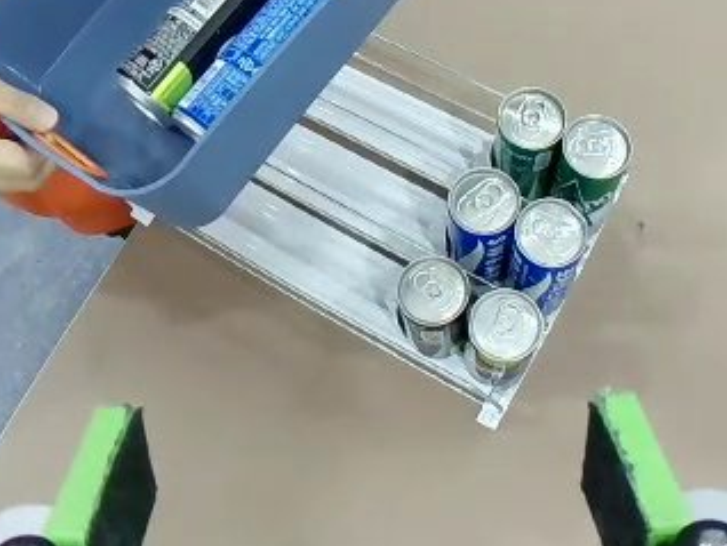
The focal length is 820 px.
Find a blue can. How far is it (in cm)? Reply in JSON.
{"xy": [552, 234], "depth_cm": 56.1}
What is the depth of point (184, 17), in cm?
50.4
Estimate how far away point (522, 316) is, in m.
0.556
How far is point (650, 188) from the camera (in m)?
0.718
